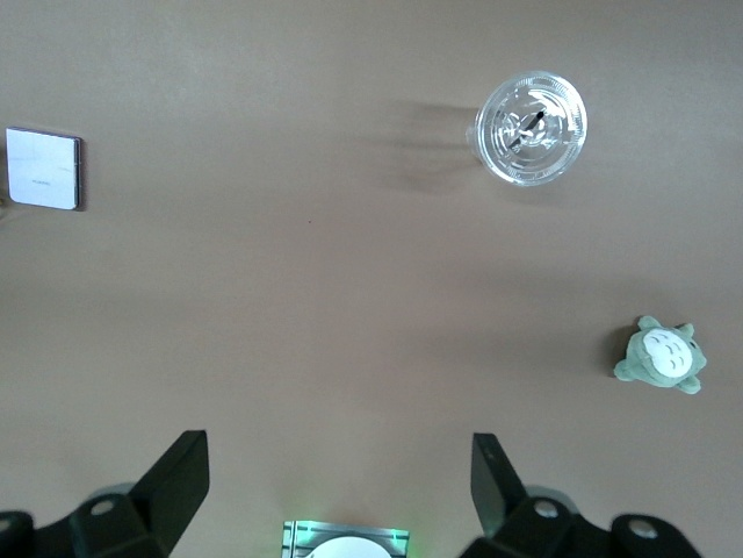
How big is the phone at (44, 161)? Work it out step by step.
Real size ≈ 8.6 cm
Edges: (44, 131), (44, 206)
Size in the image = 206 - 131 = 75 px
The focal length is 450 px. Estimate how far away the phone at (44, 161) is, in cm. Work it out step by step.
Distance from the camera = focal length × real size / size in the image = 450 × 8.6 / 75 = 51.6 cm
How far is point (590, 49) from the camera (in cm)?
51.3
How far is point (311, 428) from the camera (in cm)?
64.6
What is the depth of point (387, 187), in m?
0.55
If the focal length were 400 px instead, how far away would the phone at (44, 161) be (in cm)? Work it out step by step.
Distance from the camera = focal length × real size / size in the image = 400 × 8.6 / 75 = 45.9 cm
